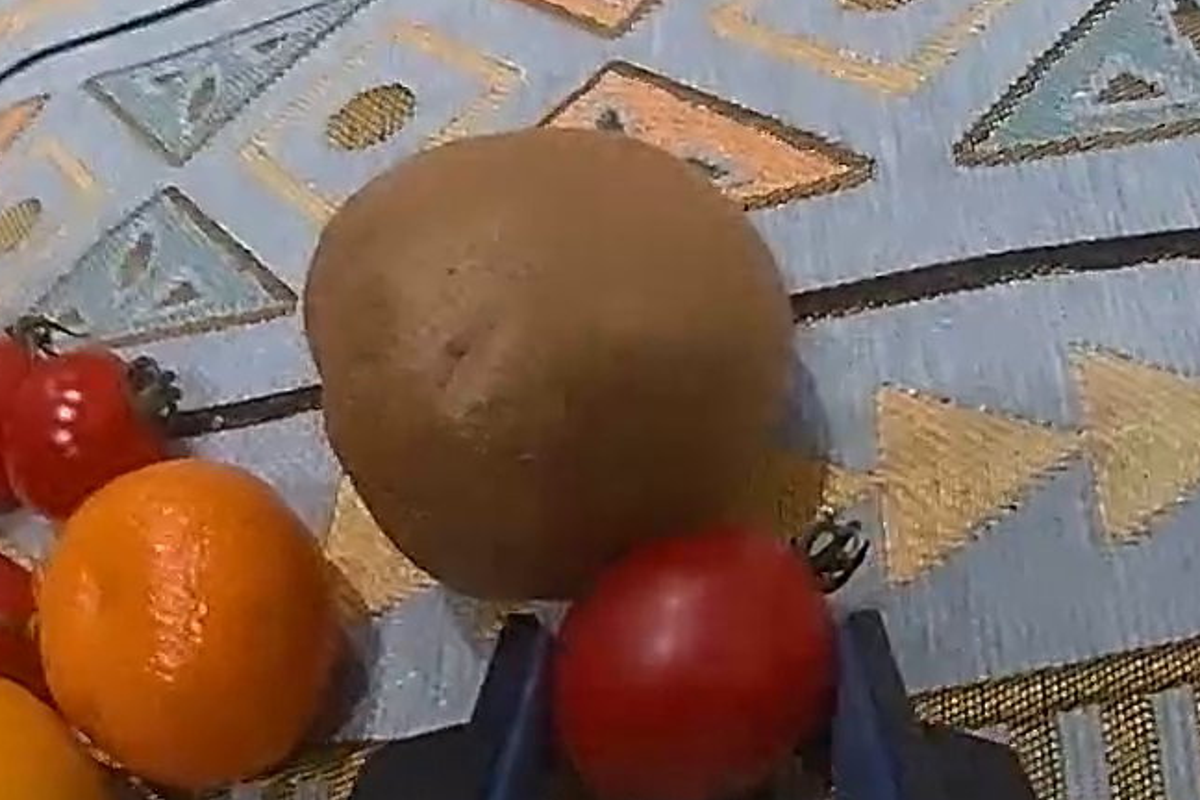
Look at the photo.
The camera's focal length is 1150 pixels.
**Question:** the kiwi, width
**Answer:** 0.052 m

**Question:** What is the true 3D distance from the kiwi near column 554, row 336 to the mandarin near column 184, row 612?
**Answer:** 0.056 m

